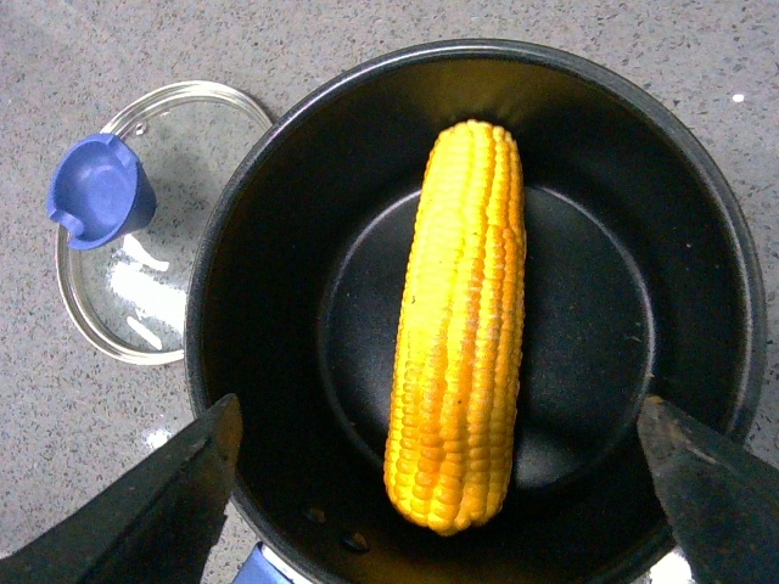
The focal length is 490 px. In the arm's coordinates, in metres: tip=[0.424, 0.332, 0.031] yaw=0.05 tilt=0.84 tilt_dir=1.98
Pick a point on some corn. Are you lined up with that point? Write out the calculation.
Corn: at (458, 353)
Going straight down, the gripper lands at: (490, 413)
Gap right in the image ≈ -0.010 m
Gap up in the image ≈ 0.021 m
Image right, in the arm's axes = (cos(yaw), sin(yaw)) = (cos(0.05), sin(0.05)) = (0.999, 0.050)
Image up, in the arm's axes = (-sin(yaw), cos(yaw)) = (-0.050, 0.999)
Move = gap right × image right + gap up × image up = -0.010 × (0.999, 0.050) + 0.021 × (-0.050, 0.999) = (-0.011, 0.020) m
Target = tip + move = (0.424, 0.332) + (-0.011, 0.020) = (0.413, 0.352) m
Distance to move = √((-0.011)² + 0.020²) = 0.023 m
Lined up (within 0.02 m)? 0.023 ≥ 0.02, so no
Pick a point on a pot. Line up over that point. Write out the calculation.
Pot: at (645, 303)
Going straight down, the gripper lands at: (490, 413)
Gap right in the image ≈ 0.059 m
Gap up in the image ≈ 0.044 m
Image right, in the arm's axes = (cos(yaw), sin(yaw)) = (cos(0.05), sin(0.05)) = (0.999, 0.050)
Image up, in the arm's axes = (-sin(yaw), cos(yaw)) = (-0.050, 0.999)
Move = gap right × image right + gap up × image up = 0.059 × (0.999, 0.050) + 0.044 × (-0.050, 0.999) = (0.057, 0.047) m
Target = tip + move = (0.424, 0.332) + (0.057, 0.047) = (0.481, 0.379) m
Distance to move = √(0.057² + 0.047²) = 0.074 m
Lined up before the move (within 0.02 m)? 0.074 ≥ 0.02, so no
